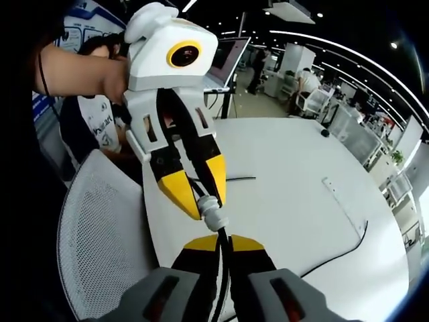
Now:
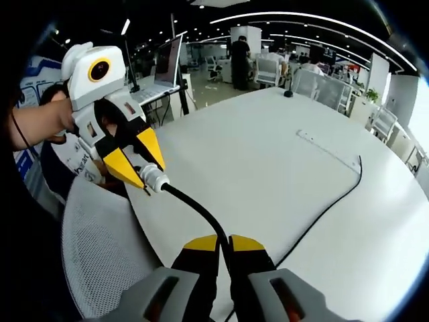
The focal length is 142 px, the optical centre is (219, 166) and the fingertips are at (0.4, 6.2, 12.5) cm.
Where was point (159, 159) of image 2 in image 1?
[222, 194]
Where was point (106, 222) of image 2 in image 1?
[114, 209]
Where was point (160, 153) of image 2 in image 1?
[224, 187]
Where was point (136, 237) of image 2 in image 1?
[139, 232]
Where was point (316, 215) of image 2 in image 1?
[315, 265]
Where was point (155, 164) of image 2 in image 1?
[217, 198]
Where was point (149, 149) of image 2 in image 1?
[216, 181]
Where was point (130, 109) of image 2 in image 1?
[202, 119]
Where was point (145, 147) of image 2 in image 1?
[212, 177]
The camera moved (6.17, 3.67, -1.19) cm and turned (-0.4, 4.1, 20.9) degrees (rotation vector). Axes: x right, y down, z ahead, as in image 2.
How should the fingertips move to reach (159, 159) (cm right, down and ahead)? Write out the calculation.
Match in image 1: (222, 194)
Lens distortion: small
With the camera's turn undone = (222, 194) rotated by (0.4, -4.1, -20.9) degrees = (222, 192)
Parallax in x = 222 - 159 = 63 px
Pixels from centre = 222 - 219 = 3 px
Depth = (focal length * move right - pixels from centre * move ahead) / parallax = (142 * 6.17 - 3 * (-1.19)) / 63 = (876.14 - (-3.57)) / 63 = 879.71 / 63 = 14.0 cm
Right of the camera ~ -6.3 cm
Down from the camera ~ -0.7 cm
Offset = (right, down, depth) - fingertips = (-6.3, -0.7, 14.0) - (0.4, 6.2, 12.5) = (-6.7, -6.9, 1.5) cm
Is that point where the fingertips would close? no
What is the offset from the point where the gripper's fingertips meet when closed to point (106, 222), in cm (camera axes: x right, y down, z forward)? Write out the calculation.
Match in image 1: (114, 209)
Lens distortion: too large to triangulate
Depth ~ 21.6 cm
Right of the camera ~ -24.2 cm
Down from the camera ~ 11.9 cm
Offset = (right, down, depth) - fingertips = (-24.2, 11.9, 21.6) - (0.4, 6.2, 12.5) = (-24.6, 5.7, 9.1) cm
Is that point where the fingertips would close? no
